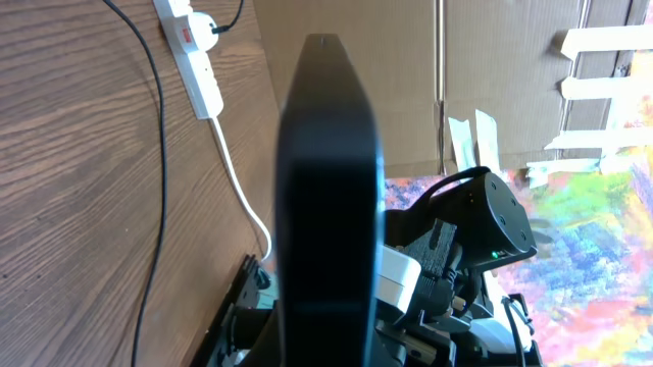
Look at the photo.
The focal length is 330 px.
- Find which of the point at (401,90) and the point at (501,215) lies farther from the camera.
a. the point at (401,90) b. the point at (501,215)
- a. the point at (401,90)
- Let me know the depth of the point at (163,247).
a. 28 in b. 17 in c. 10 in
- b. 17 in
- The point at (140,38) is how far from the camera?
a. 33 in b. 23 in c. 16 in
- c. 16 in
